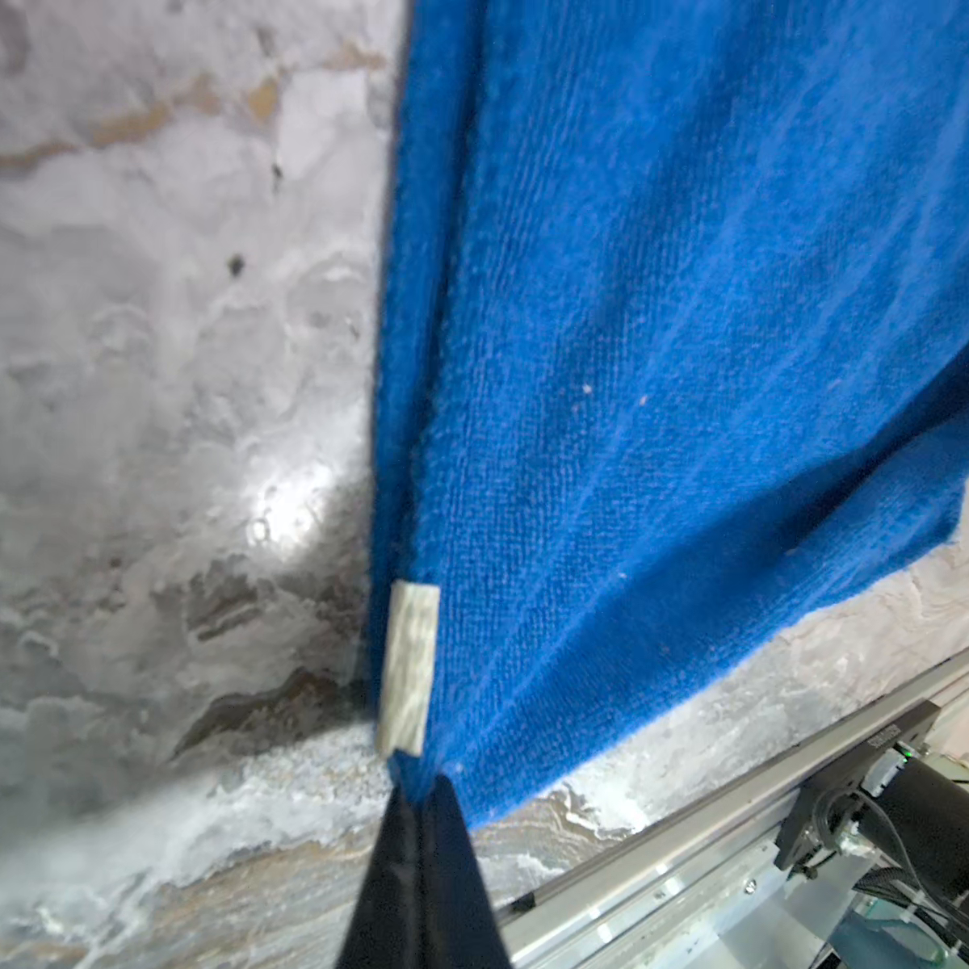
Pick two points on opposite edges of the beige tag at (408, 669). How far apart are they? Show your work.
Actual size ≈ 2.6 cm
Edge pixels: (400, 749), (417, 583)
Size in pixels = √((417 − 400)² + (749 − 583)²) = 167 px
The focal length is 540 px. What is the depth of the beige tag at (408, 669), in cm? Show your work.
Depth = focal length × actual size ÷ size in pixels = 540 × 2.6 ÷ 167 = 8.4 cm
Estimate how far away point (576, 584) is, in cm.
11.3
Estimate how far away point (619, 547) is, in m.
0.11
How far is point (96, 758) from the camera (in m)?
0.08
